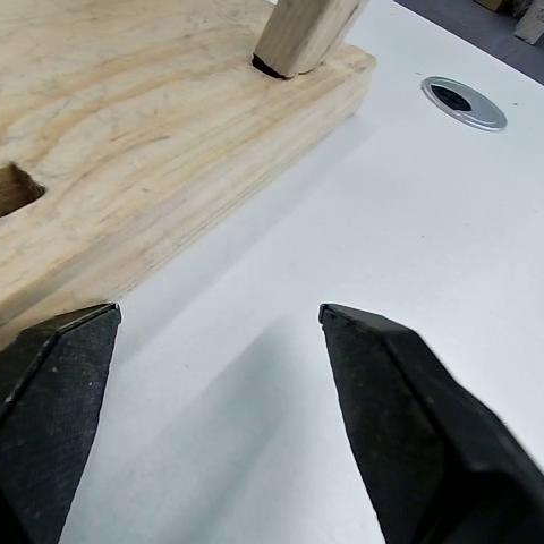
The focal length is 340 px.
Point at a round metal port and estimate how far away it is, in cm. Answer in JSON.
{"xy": [455, 96], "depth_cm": 23.7}
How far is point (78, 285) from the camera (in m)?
0.089
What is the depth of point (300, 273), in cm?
13.6
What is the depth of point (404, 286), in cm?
14.3
